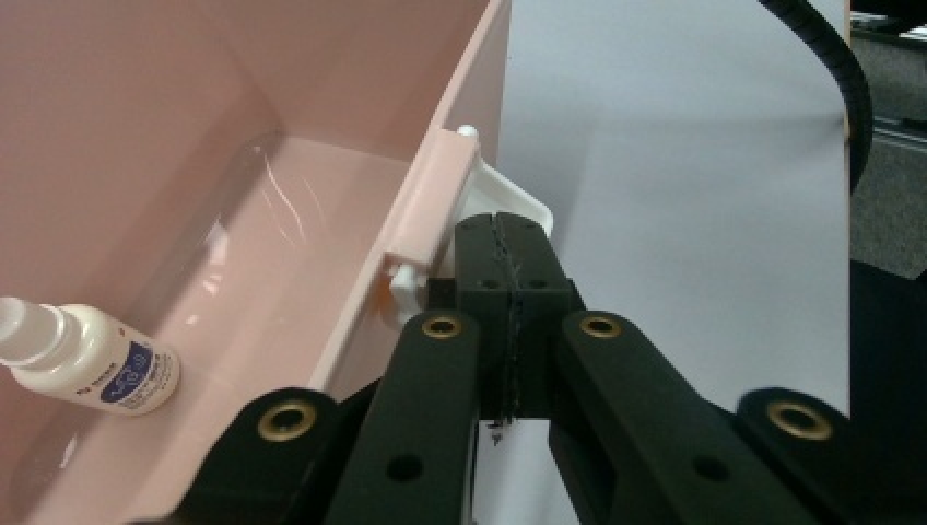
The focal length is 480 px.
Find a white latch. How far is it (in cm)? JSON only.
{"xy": [523, 204], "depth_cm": 10.8}
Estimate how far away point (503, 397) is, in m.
0.083
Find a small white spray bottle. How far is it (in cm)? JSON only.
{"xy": [90, 357], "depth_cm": 15.8}
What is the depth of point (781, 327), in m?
0.214
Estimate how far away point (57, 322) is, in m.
0.151
